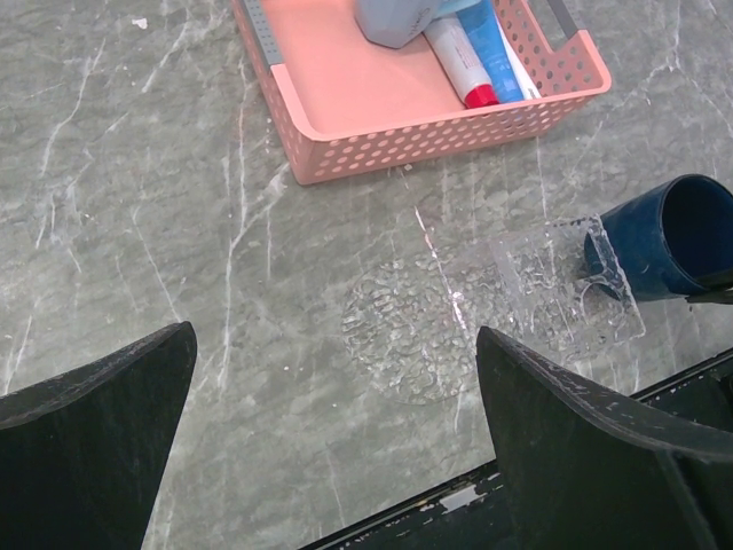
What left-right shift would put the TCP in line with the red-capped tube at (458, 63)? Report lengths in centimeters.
Right by 10.2 cm.

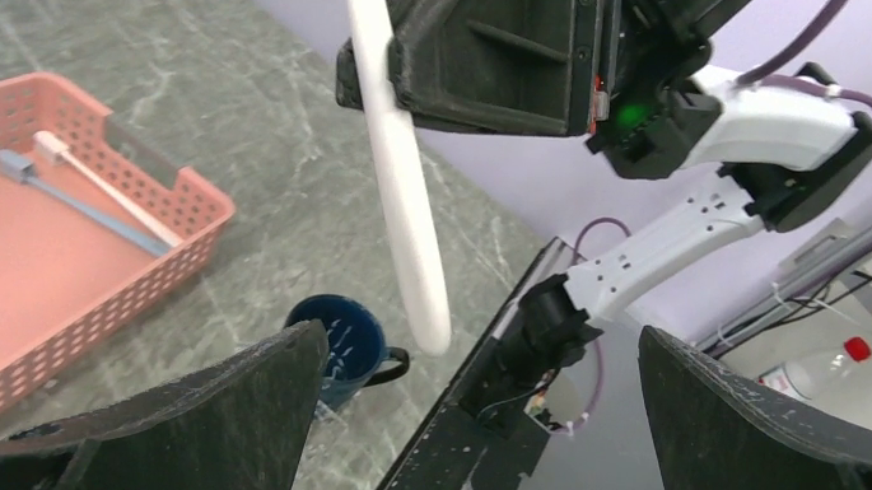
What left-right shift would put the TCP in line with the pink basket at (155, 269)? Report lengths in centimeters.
Left by 27.5 cm.

